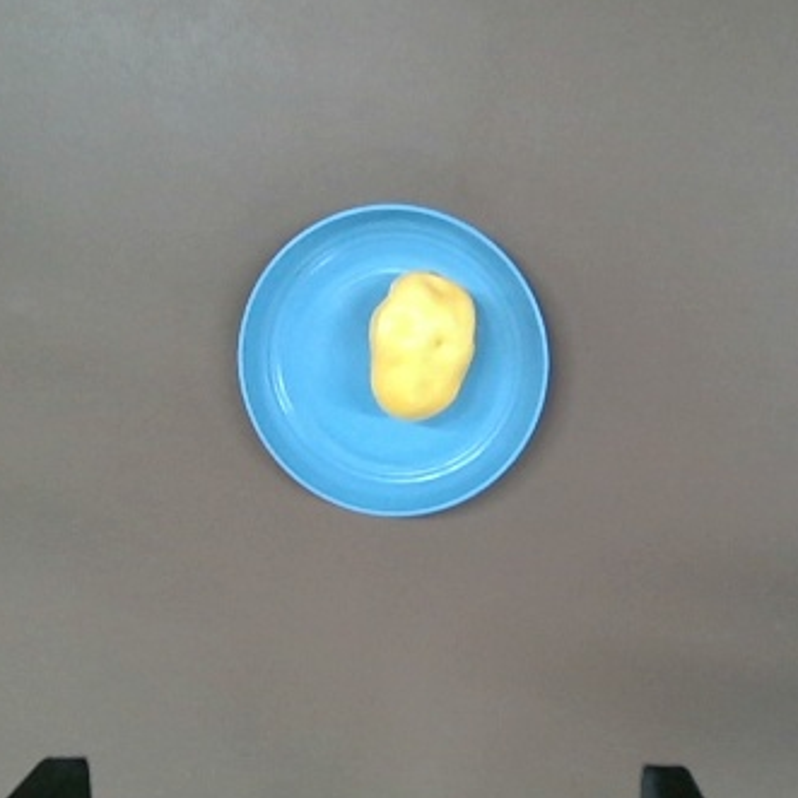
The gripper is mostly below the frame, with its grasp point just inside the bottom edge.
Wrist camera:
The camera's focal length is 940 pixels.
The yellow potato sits 41.4 centimeters from the gripper's fingertips.
